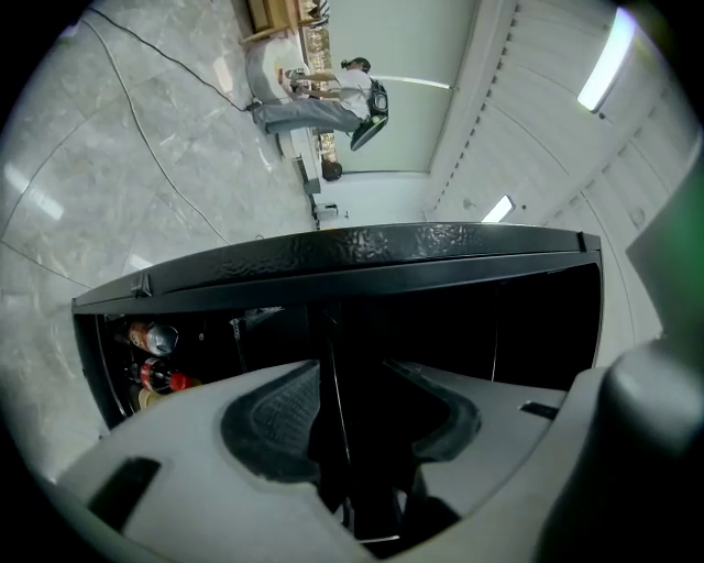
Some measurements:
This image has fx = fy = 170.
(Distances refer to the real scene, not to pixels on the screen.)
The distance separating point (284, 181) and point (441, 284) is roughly 229 cm.
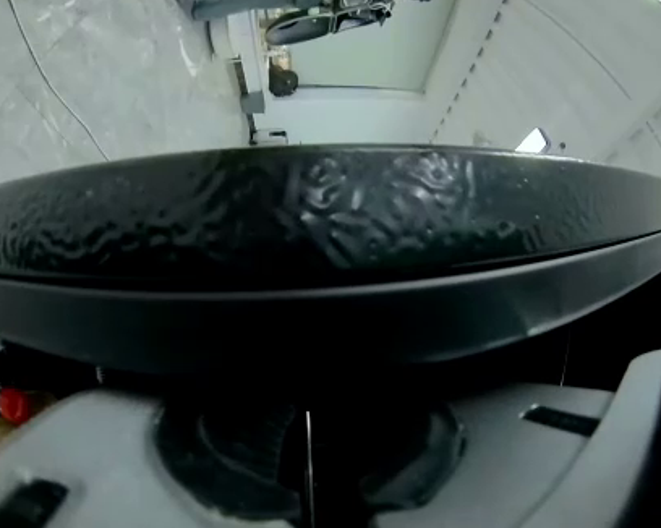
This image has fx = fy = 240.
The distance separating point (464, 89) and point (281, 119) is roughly 248 cm.
